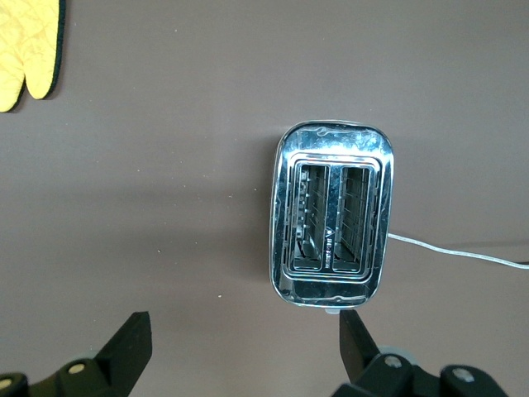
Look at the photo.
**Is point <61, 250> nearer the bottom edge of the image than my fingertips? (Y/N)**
N

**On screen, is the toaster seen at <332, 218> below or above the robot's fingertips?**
above

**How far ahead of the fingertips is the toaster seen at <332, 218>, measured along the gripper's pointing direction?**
10 in

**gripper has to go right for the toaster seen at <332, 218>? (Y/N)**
Y

